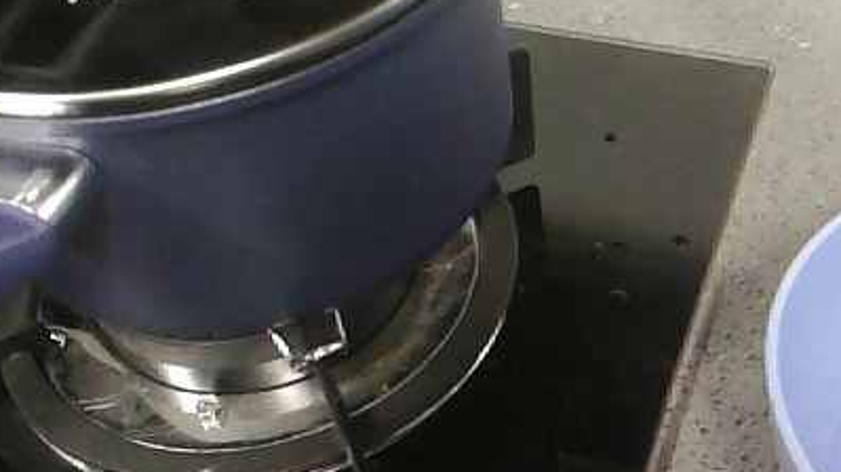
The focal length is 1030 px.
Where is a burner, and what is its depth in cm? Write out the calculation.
Pixel: (159, 416)
Endpoints: (29, 423), (504, 313)
Apparent span = sqrt((504 - 29)**2 + (423 - 313)**2) = 488 px
True span ~ 15.1 cm
Depth = focal length * true span / apparent span = 1030 * 15.1 / 488 = 31.9 cm
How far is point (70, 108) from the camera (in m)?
0.203
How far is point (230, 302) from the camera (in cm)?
25.2
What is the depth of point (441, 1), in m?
0.235
